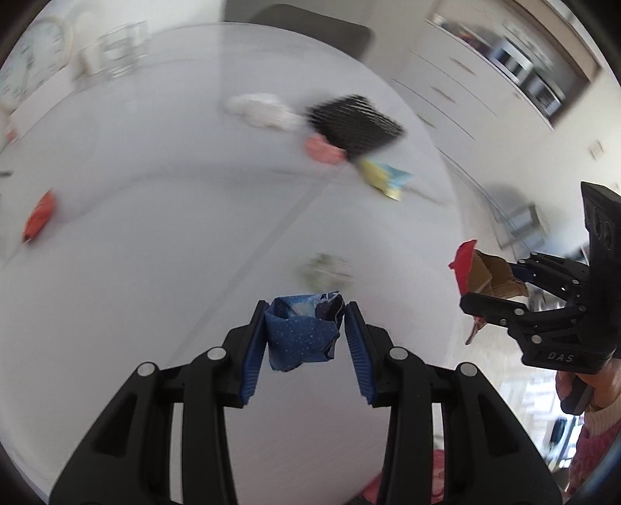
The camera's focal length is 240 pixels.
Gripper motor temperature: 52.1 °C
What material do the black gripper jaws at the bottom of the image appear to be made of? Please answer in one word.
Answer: Plastic
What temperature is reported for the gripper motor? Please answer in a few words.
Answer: 52.1 °C
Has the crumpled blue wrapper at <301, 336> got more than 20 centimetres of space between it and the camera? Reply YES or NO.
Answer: NO.
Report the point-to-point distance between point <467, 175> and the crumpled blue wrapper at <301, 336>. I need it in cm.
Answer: Roughly 220.8 centimetres.
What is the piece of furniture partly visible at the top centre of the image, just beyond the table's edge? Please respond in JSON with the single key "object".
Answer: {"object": "chair"}
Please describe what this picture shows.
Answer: A black gripper holds a crumpled blue item above a white table scattered with small objects, while a person's hand at the right holds a second black gripper grasping a red and brown item.
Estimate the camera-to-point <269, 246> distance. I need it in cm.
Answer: Roughly 23.0 centimetres.
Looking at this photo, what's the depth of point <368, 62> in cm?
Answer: Roughly 138.8 centimetres.
